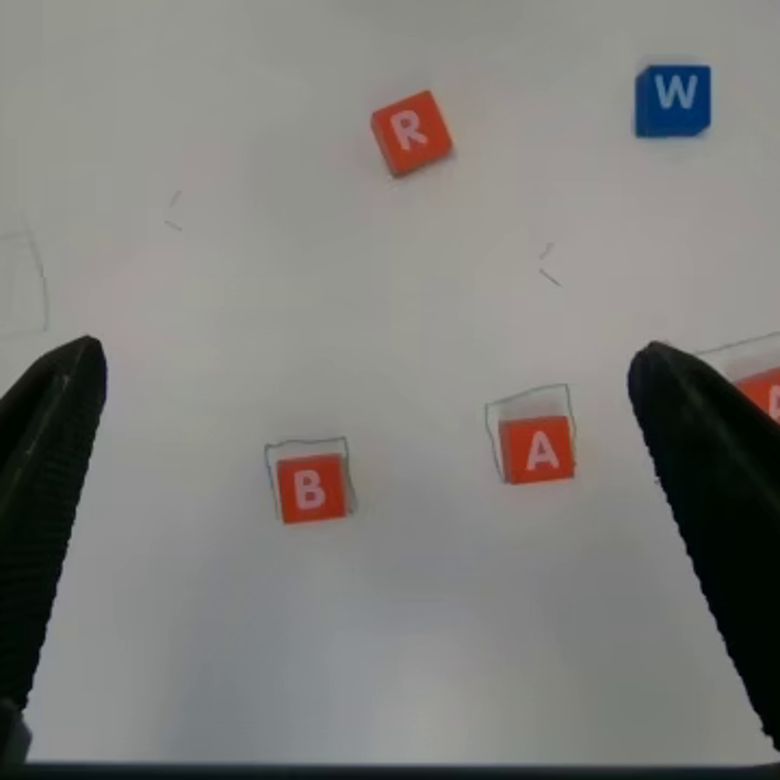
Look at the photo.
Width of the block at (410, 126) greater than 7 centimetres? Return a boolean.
false
